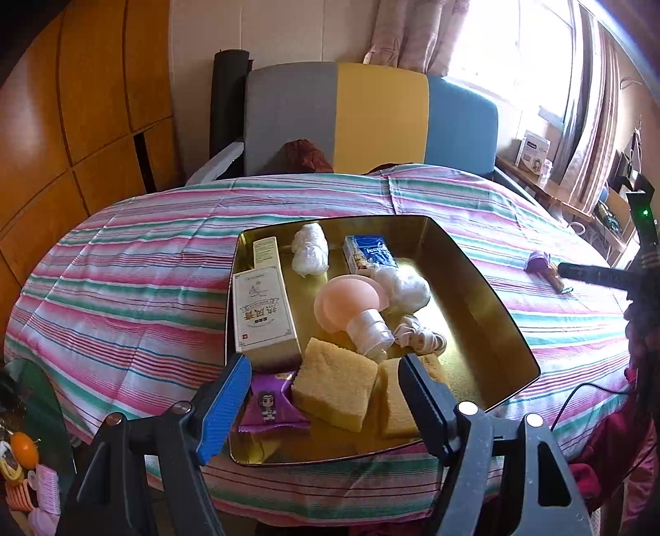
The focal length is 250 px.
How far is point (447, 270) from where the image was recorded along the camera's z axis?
32.0 centimetres

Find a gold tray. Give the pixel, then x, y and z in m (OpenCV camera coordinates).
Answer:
(487,289), at (0.186, 0.001, 0.247)

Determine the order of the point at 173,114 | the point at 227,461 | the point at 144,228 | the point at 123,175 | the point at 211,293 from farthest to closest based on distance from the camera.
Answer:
1. the point at 173,114
2. the point at 123,175
3. the point at 144,228
4. the point at 211,293
5. the point at 227,461

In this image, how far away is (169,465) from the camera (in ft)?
0.151

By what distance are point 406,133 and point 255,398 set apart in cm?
105.6

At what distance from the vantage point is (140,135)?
75.5 centimetres

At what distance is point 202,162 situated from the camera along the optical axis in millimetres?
1203

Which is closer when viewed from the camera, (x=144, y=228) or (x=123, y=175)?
(x=144, y=228)

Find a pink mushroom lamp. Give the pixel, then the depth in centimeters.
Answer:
[351,303], 24.3 centimeters

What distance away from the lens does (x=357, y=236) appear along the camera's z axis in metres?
0.337

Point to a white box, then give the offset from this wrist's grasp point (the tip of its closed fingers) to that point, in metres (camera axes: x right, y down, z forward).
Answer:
[262,309], offset (-0.055, -0.015, 0.089)

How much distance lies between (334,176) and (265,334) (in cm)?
44.9

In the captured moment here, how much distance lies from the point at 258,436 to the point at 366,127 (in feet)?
3.417

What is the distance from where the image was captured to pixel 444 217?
46.1 cm

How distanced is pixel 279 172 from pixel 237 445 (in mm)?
1026

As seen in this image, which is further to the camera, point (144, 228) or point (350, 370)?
point (144, 228)

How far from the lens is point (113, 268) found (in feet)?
1.110

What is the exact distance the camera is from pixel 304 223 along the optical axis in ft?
1.080

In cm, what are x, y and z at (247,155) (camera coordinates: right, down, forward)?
(-32.9, -56.4, 93.8)

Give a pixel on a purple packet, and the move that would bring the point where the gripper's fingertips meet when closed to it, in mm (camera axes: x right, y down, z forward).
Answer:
[270, 406], offset (-41, 56, 47)

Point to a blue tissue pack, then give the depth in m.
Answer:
(369,254), 0.306 m

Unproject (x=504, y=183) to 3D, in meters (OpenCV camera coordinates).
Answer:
(0.798, -0.463, 0.849)
